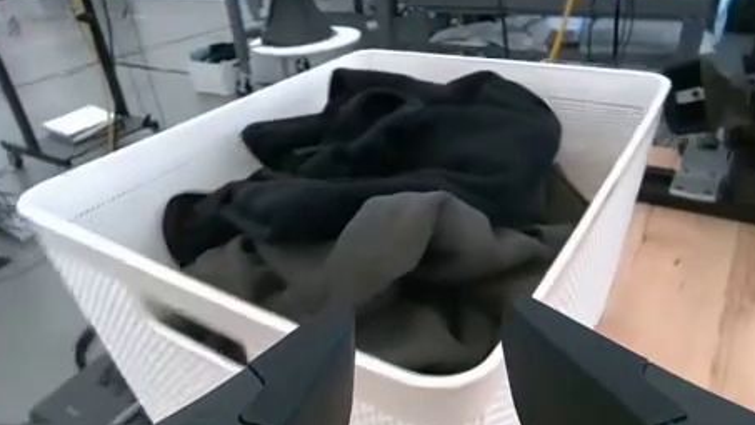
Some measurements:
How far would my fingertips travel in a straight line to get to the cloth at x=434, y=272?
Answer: approx. 16.5 centimeters
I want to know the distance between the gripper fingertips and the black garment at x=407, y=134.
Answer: approx. 24.1 centimeters
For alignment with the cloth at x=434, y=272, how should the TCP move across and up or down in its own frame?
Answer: right by 1.4 centimeters, down by 5.8 centimeters
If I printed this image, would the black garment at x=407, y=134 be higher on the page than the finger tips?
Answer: yes
